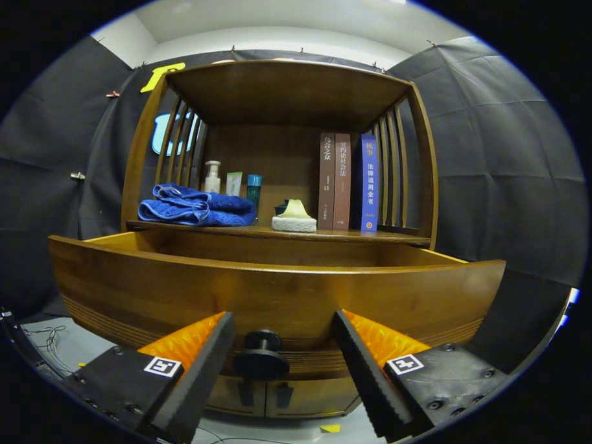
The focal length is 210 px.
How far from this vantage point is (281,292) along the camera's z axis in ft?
0.434

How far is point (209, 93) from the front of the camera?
403 mm

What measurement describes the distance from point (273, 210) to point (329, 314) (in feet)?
1.729

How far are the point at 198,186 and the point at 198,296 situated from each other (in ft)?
1.821

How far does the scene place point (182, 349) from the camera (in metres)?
0.078

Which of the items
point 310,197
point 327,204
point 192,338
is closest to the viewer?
point 192,338

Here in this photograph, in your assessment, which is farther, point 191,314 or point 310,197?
point 310,197

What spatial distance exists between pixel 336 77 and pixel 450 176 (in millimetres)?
720

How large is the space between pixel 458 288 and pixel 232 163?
0.664m

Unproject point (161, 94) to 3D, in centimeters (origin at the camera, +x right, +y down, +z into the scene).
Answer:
(-27.3, -31.5, 29.6)

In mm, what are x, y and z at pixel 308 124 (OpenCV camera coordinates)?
(44, -365, 623)

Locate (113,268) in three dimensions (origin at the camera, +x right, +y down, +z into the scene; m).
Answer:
(-0.148, 0.041, 0.121)

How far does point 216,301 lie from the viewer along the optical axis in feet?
0.422

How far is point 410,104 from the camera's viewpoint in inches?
13.49

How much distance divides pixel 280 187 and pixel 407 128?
2.949 feet

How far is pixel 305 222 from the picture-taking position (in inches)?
13.02

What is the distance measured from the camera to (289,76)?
354 mm

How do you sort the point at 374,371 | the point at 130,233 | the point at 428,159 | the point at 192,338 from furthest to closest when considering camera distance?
the point at 428,159 > the point at 130,233 > the point at 192,338 > the point at 374,371

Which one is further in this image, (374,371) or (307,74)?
(307,74)

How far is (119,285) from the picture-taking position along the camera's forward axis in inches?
4.77

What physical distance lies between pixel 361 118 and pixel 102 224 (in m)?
1.356

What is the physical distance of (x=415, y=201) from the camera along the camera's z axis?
0.893 metres

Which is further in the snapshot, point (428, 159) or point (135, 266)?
point (428, 159)
